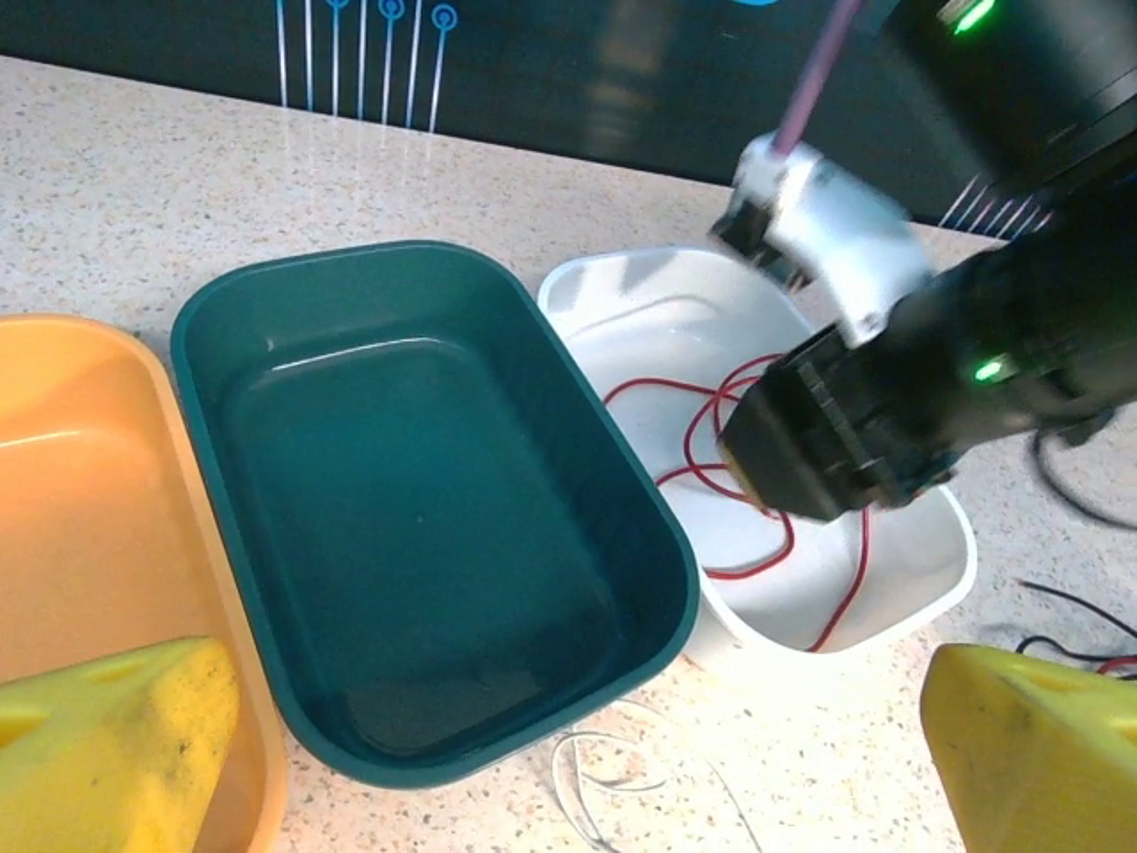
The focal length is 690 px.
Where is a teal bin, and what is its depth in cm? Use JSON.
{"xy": [429, 514], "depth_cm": 33.4}
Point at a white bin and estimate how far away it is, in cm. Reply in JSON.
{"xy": [649, 313], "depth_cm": 44.4}
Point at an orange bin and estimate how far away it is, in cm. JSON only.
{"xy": [89, 514], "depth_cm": 29.4}
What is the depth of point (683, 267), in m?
0.42
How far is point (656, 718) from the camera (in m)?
0.31
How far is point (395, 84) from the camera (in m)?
0.52
